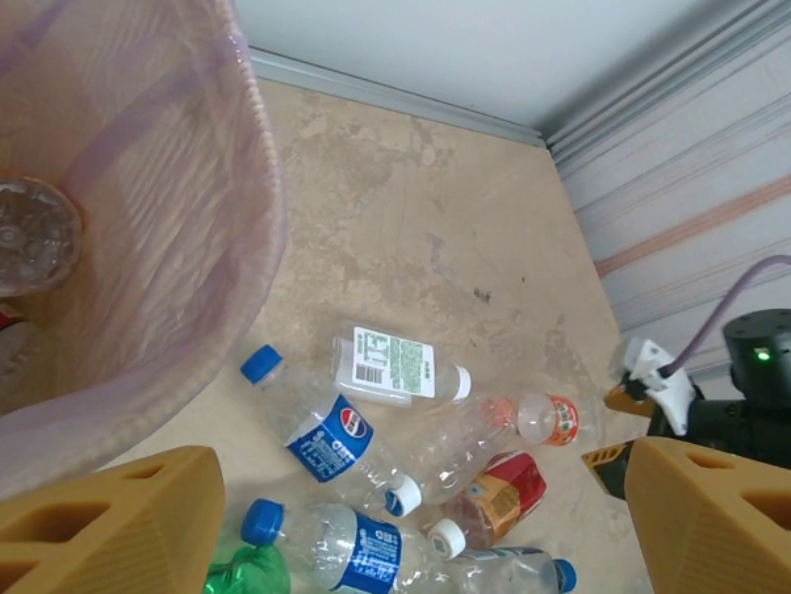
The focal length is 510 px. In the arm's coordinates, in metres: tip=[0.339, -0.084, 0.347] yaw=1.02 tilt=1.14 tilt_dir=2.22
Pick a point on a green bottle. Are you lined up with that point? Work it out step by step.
Green bottle: at (255, 571)
Where the gripper would land if lowered straight down: (89, 548)
Offset right in the picture ≈ 0.091 m
Offset up in the picture ≈ -0.011 m
Picture right, in the arm's axes = (cos(yaw), sin(yaw)) = (cos(1.02), sin(1.02)) = (0.523, 0.852)
Picture up, in the arm's axes = (-sin(yaw), cos(yaw)) = (-0.852, 0.523)
Move = offset right × picture right + offset up × picture up = 0.091 × (0.523, 0.852) + (-0.011) × (-0.852, 0.523) = (0.057, 0.072) m
Goal = tip + move = (0.339, -0.084) + (0.057, 0.072) = (0.396, -0.012) m
Length of the move = √(0.057² + 0.072²) = 0.092 m
Lined up (within 0.02 m)? 0.092 ≥ 0.02, so no
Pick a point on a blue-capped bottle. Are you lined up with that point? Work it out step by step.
Blue-capped bottle: at (339, 448)
Where the gripper would land if lowered straight down: (89, 548)
Offset right in the picture ≈ 0.142 m
Offset up in the picture ≈ 0.073 m
Picture right, in the arm's axes = (cos(yaw), sin(yaw)) = (cos(1.02), sin(1.02)) = (0.523, 0.852)
Picture up, in the arm's axes = (-sin(yaw), cos(yaw)) = (-0.852, 0.523)
Move = offset right × picture right + offset up × picture up = 0.142 × (0.523, 0.852) + 0.073 × (-0.852, 0.523) = (0.012, 0.159) m
Goal = tip + move = (0.339, -0.084) + (0.012, 0.159) = (0.351, 0.075) m
Length of the move = √(0.012² + 0.159²) = 0.159 m
Lined up (within 0.02 m)? 0.159 ≥ 0.02, so no
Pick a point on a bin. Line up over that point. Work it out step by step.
Bin: at (133, 108)
Where the gripper would land if lowered straight down: (89, 548)
Offset right in the picture ≈ -0.066 m (measured in the arm's xy plane; from this camera angle, the point appears right of the landing spot)
Offset up in the picture ≈ 0.141 m
Picture right, in the arm's axes = (cos(yaw), sin(yaw)) = (cos(1.02), sin(1.02)) = (0.523, 0.852)
Picture up, in the arm's axes = (-sin(yaw), cos(yaw)) = (-0.852, 0.523)
Move = offset right × picture right + offset up × picture up = -0.066 × (0.523, 0.852) + 0.141 × (-0.852, 0.523) = (-0.155, 0.018) m
Goal = tip + move = (0.339, -0.084) + (-0.155, 0.018) = (0.184, -0.066) m
Length of the move = √((-0.155)² + 0.018²) = 0.156 m
Already lined up (within 0.02 m)? 0.156 ≥ 0.02, so no
